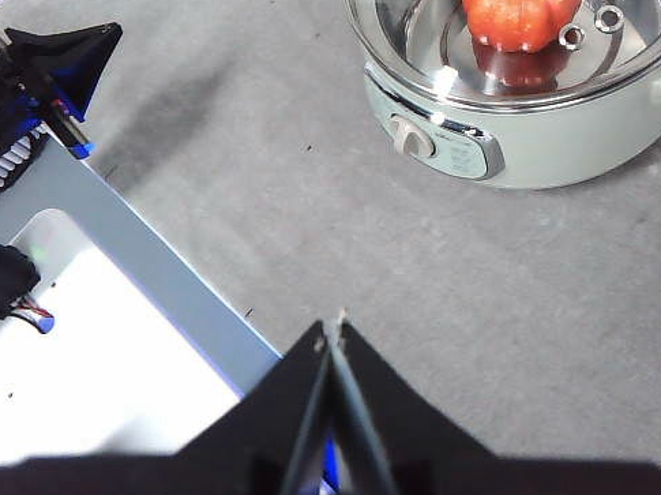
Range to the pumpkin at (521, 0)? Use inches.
16.6 in

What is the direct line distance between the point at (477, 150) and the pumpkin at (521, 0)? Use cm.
11.5 cm

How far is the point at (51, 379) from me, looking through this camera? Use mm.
550 mm

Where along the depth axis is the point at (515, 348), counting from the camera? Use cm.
45.1 cm

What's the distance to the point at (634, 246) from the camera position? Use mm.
449 mm

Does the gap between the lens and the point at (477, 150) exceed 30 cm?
yes

